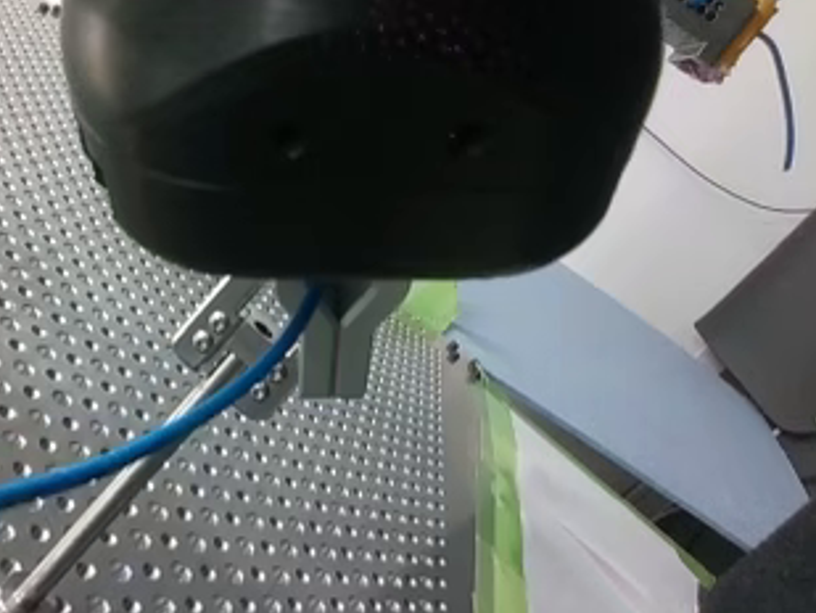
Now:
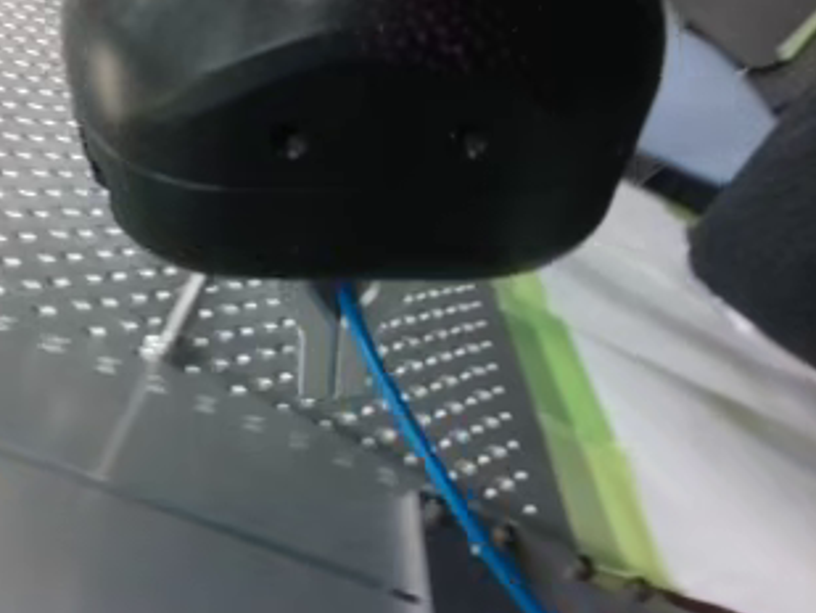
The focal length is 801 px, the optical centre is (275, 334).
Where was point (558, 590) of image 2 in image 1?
out of view
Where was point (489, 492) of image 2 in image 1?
out of view
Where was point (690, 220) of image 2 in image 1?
[704, 580]
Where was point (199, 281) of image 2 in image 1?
[75, 536]
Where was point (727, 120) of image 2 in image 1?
[753, 480]
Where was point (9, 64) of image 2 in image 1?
out of view
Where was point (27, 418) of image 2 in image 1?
out of view
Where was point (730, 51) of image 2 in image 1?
[761, 410]
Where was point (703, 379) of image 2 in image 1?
out of view
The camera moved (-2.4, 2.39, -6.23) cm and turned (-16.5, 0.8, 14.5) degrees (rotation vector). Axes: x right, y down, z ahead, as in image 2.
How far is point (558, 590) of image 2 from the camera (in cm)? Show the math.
In image 1: out of view, so can't triangulate
Depth ≈ 32.1 cm
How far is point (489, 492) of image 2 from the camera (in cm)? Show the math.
In image 1: out of view, so can't triangulate
Depth ≈ 35.0 cm
